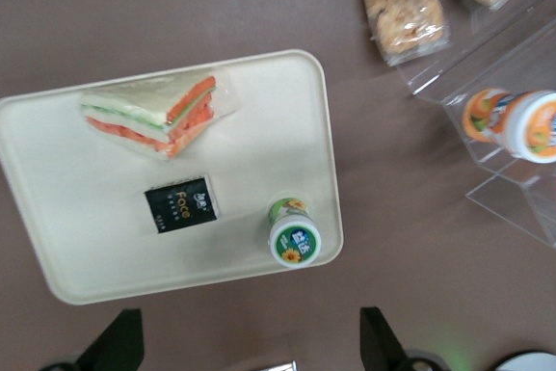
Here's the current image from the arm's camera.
[request] Is the separation between the tray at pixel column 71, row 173 and the tool tip below 20 cm?
A: No
B: Yes
[reply] A: No
[request] In this wrist-cam shot, is the gum on the left or the right side of the fingers?
A: left
B: right
[reply] B: right
